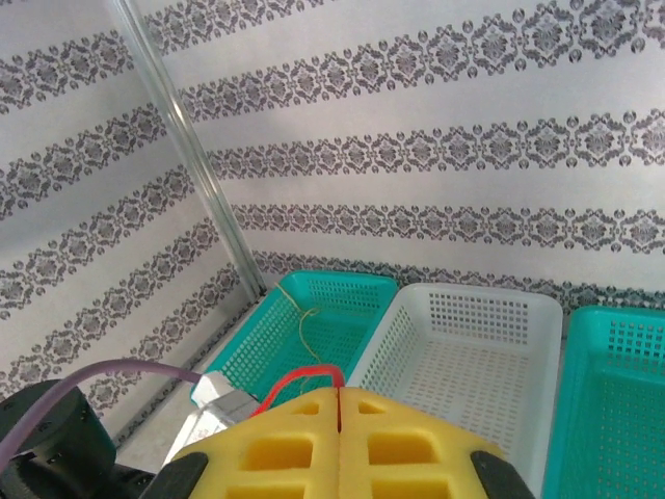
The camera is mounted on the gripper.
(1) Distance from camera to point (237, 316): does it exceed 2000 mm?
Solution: no
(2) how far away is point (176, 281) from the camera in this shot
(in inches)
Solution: around 35.7 in
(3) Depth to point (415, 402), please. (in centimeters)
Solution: around 65.7 cm
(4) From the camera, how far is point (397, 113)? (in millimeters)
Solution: around 631 mm
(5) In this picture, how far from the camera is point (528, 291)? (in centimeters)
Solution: around 69.9 cm
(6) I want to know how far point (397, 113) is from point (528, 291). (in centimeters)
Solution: around 37.3 cm
